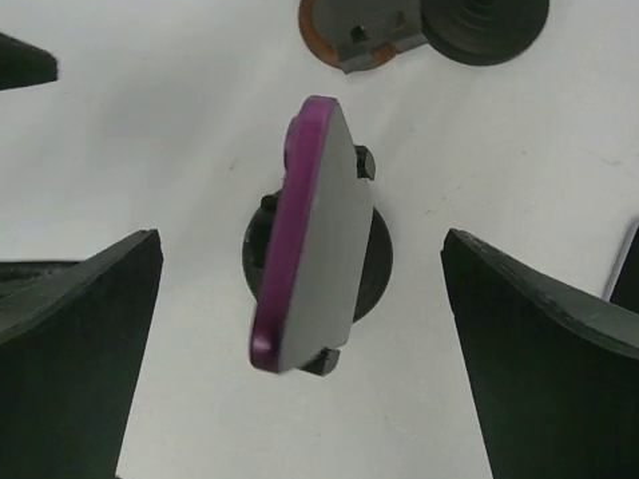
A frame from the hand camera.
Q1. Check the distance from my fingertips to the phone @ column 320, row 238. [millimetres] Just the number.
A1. 9

